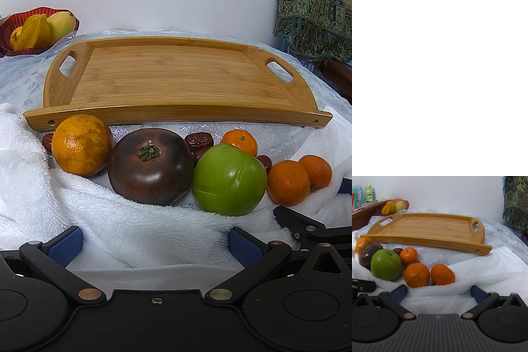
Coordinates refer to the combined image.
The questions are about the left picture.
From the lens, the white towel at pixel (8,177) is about 0.137 m away.
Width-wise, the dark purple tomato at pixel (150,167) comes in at 0.063 m.
